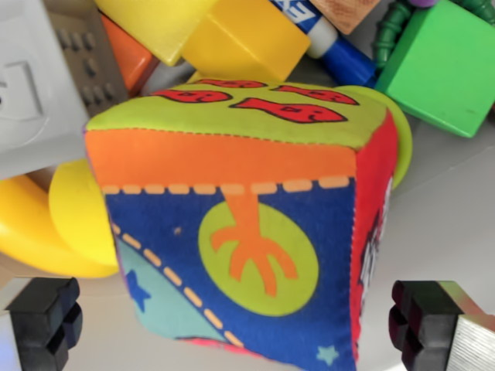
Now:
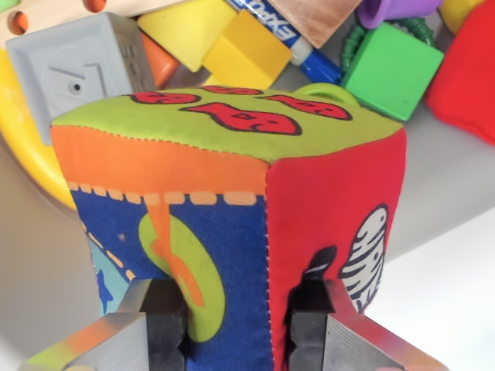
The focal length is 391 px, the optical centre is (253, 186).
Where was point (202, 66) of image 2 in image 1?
[182, 59]
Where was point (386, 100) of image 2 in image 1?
[443, 108]
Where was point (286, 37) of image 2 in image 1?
[301, 18]
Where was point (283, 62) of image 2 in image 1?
[298, 53]
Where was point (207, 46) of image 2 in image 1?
[189, 31]
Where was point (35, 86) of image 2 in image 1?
out of view
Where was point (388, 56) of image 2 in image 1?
[449, 47]
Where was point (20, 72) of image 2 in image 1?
out of view
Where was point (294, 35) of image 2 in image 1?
[312, 15]
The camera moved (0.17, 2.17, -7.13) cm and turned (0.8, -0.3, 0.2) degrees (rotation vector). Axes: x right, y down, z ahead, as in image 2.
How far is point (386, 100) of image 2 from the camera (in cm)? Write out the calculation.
Match in image 1: (443, 108)
Lens distortion: small
With the camera's turn undone = (443, 108) rotated by (-0.8, 0.3, -0.2) degrees = (445, 113)
Disparity in x = 445 - 386 = 59 px
Pixels from centre = 445 - 253 = 192 px
Depth = (focal length * move right - pixels from centre * move ahead) / disparity = (391 * 0.17 - 192 * (-7.13)) / 59 = (66.47 - (-1368.96)) / 59 = 1435.43 / 59 = 24.3 cm
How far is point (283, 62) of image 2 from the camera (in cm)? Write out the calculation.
Match in image 1: (298, 53)
Lens distortion: small
With the camera's turn undone = (298, 53) rotated by (-0.8, 0.3, -0.2) degrees = (299, 59)
Disparity in x = 299 - 283 = 16 px
Pixels from centre = 299 - 253 = 46 px
Depth = (focal length * move right - pixels from centre * move ahead) / disparity = (391 * 0.17 - 46 * (-7.13)) / 16 = (66.47 - (-327.98)) / 16 = 394.45 / 16 = 24.7 cm
